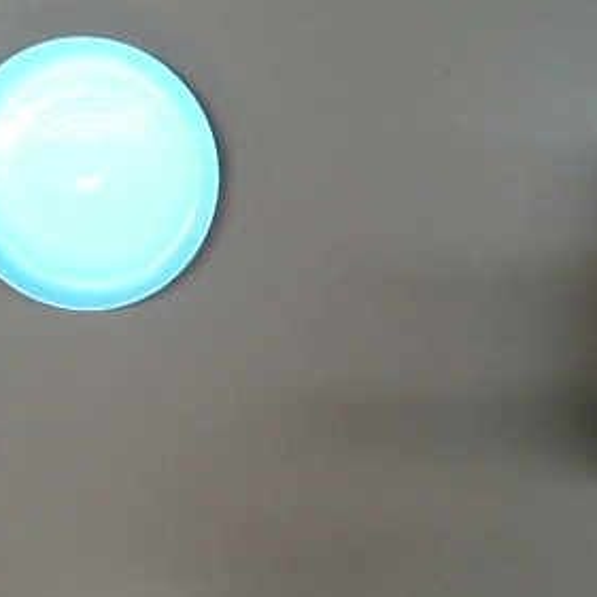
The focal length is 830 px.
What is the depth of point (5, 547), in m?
0.639
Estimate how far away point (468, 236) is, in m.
0.583
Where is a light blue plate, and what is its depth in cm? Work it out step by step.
Location: (81, 145)
Edge pixels: (84, 39), (84, 309)
Span in pixels = 309 − 39 = 270 px
Actual span ≈ 18.3 cm
Distance = focal length × actual span / span in pixels = 830 × 18.3 / 270 = 56.3 cm
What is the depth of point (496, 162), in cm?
57.2
